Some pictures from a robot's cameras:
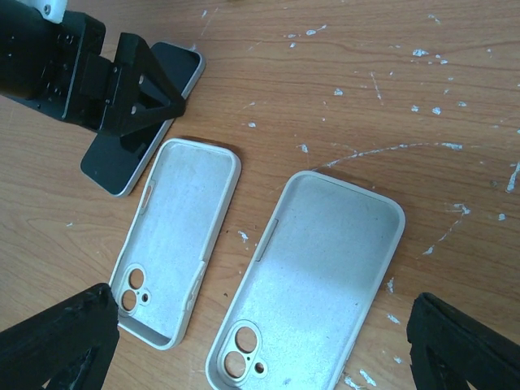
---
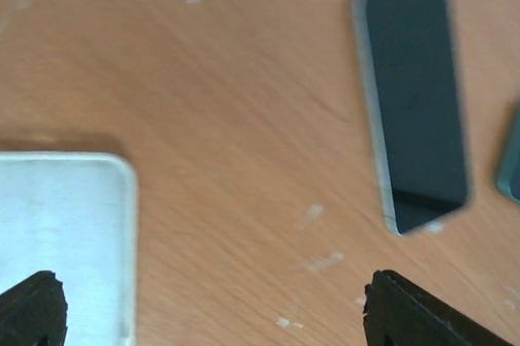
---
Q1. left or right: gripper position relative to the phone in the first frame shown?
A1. Right

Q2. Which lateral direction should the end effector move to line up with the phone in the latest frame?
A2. Right

